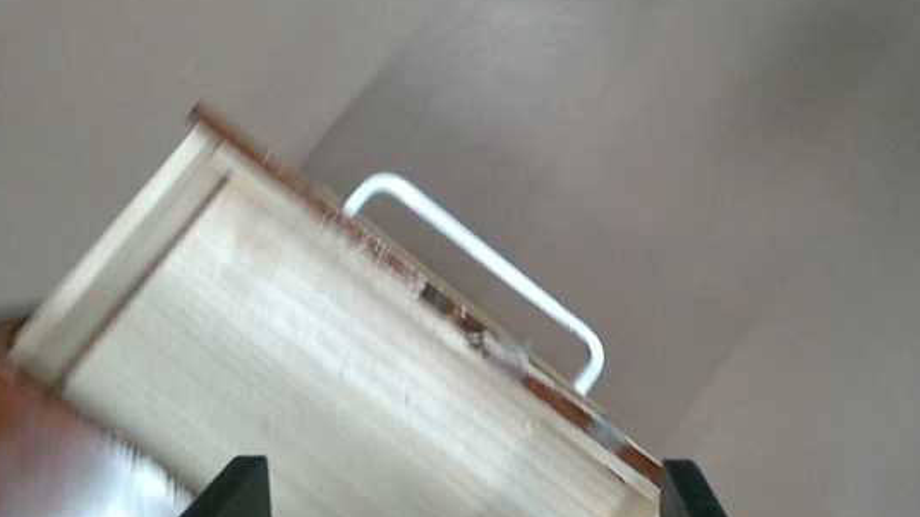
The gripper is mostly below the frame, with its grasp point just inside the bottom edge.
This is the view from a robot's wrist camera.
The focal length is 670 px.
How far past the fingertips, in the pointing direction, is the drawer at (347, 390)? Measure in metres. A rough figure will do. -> 0.22m
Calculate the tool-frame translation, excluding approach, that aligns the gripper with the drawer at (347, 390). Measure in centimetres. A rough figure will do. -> 8cm to the left and 4cm down
